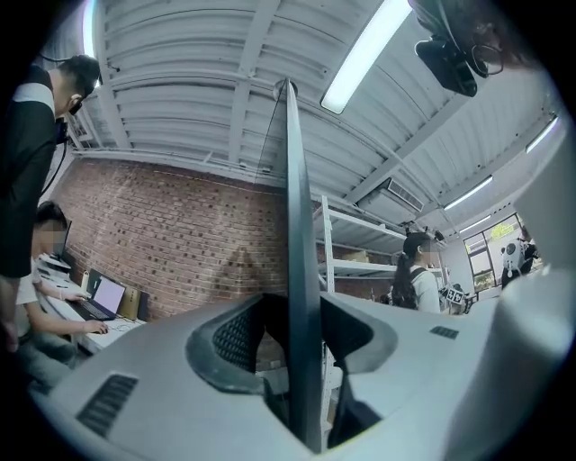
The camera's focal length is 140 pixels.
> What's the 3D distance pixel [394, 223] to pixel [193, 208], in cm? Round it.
Just about 352 centimeters.
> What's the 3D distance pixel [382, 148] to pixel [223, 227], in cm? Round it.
Just about 220 centimeters.
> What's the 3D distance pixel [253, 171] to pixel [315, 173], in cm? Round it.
Just about 93 centimeters.
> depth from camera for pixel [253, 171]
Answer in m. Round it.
About 1.63 meters from the camera.
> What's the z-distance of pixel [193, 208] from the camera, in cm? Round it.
I'd estimate 131 centimeters.
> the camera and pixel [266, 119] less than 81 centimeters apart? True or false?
false
